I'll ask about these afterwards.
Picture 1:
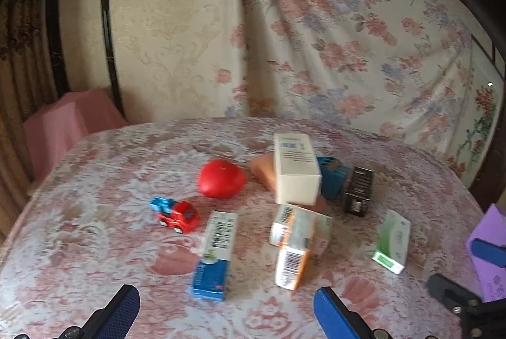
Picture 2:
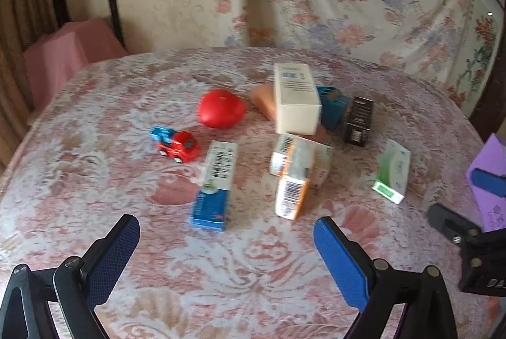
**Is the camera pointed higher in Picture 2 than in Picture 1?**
no

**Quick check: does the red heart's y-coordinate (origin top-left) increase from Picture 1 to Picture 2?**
no

